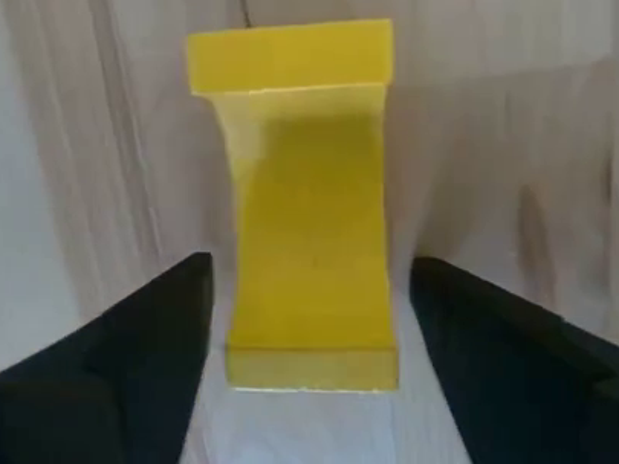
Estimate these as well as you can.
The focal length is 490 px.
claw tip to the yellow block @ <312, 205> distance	0.028 meters
